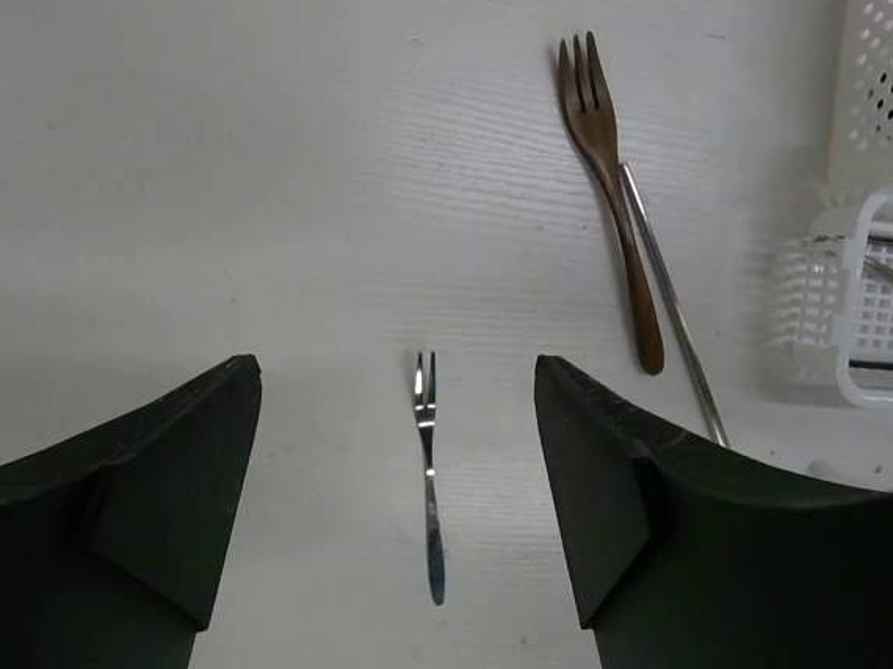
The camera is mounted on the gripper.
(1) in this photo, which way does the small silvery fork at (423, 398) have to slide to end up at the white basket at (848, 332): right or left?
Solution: right
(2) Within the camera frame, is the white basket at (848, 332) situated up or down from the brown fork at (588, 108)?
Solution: down
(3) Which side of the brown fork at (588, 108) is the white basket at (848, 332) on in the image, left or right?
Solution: right
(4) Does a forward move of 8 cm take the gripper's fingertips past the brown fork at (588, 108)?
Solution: nope
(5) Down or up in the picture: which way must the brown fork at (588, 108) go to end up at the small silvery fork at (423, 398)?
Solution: down
